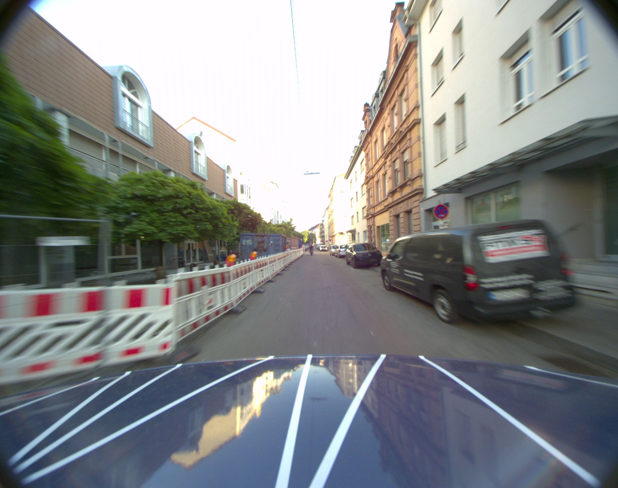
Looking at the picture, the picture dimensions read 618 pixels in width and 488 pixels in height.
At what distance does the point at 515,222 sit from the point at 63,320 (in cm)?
968

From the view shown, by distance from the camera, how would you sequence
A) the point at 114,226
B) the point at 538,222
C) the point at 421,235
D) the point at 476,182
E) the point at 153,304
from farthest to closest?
the point at 421,235 > the point at 114,226 > the point at 476,182 > the point at 538,222 > the point at 153,304

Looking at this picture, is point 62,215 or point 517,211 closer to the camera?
point 62,215

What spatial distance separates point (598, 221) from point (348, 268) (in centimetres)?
1091

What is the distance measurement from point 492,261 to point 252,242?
38.6 ft

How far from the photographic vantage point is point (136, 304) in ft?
9.14

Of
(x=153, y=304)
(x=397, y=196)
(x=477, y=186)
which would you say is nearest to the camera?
(x=153, y=304)

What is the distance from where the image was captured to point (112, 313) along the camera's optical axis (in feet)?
8.68

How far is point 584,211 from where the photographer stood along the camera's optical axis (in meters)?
5.10

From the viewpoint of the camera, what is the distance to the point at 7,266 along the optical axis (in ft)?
28.1

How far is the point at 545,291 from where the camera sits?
323 centimetres

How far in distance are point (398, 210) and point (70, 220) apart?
14790 millimetres

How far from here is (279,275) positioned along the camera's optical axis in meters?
11.8

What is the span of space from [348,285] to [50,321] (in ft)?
26.1

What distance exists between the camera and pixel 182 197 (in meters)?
8.00

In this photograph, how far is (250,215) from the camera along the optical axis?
681 inches

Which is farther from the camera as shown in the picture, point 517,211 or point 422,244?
point 517,211

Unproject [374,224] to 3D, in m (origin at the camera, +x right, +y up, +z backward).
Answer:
(6.23, 2.09, -21.16)

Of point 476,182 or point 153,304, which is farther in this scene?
point 476,182

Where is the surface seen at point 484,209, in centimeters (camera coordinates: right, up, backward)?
(660, 140, -823)

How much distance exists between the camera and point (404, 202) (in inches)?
522

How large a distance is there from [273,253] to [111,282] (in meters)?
8.43

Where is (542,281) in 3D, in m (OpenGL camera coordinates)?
(3.52, -0.53, -3.29)
